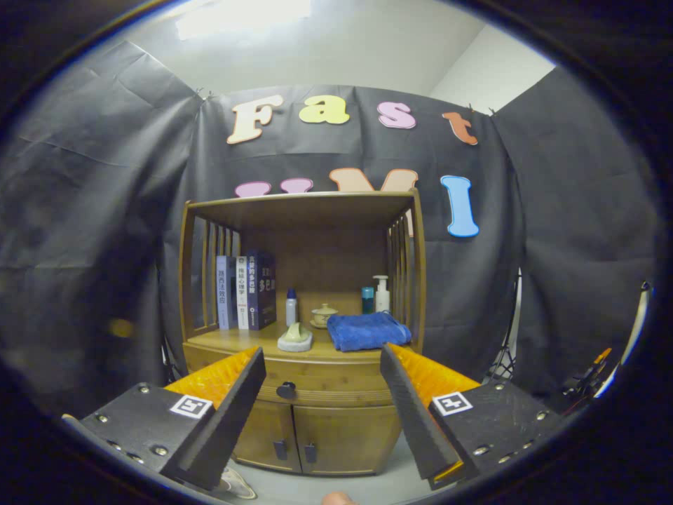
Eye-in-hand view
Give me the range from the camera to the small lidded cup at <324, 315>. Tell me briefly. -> Its depth is about 63.8 cm.
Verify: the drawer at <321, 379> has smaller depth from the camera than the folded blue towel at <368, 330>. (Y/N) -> Y
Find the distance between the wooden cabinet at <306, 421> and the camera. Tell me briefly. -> Roughly 36.6 cm from the viewpoint.
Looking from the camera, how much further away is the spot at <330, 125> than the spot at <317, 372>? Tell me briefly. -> 52.0 cm, approximately.
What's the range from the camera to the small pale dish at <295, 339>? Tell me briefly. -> That's 44.5 cm.
